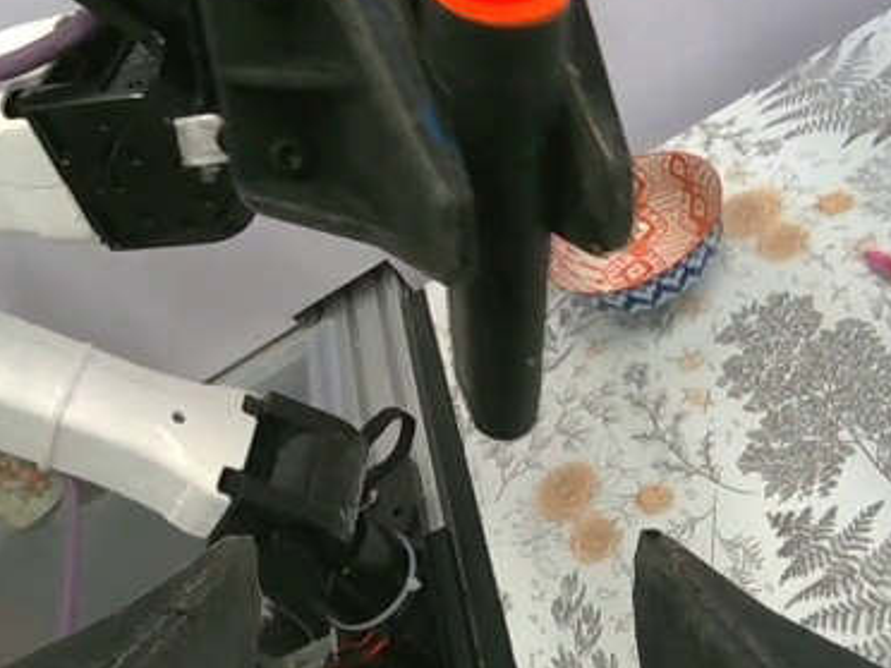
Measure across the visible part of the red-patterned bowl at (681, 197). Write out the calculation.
Real size ≈ 10.5 cm
Opposite edges: (589, 295), (713, 171)
Size in the image = √((713 - 589)² + (295 - 171)²) = 175 px
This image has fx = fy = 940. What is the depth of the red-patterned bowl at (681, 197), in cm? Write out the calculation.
Depth = focal length × real size / size in the image = 940 × 10.5 / 175 = 56.4 cm
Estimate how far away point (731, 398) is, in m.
0.52
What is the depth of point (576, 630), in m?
0.49
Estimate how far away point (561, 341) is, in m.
0.62
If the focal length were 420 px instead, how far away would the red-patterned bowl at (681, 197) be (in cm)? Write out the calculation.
Depth = focal length × real size / size in the image = 420 × 10.5 / 175 = 25.2 cm
